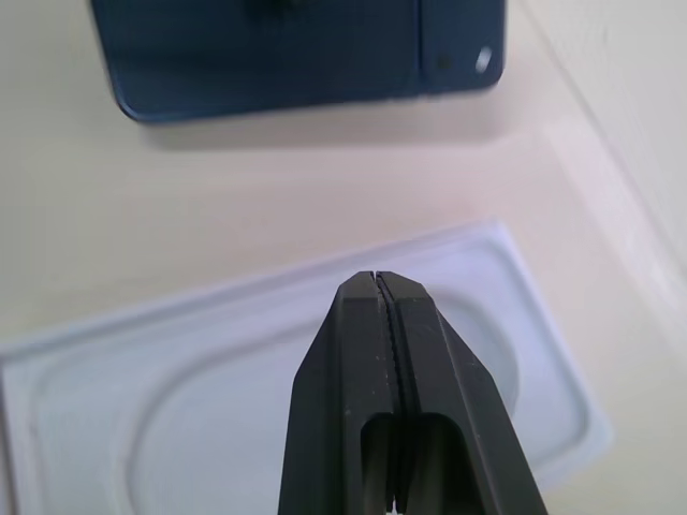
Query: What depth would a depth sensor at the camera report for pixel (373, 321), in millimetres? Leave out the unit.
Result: 72
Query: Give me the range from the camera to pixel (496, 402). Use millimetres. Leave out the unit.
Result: 62
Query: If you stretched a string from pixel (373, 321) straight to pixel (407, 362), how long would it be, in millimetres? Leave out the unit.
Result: 10
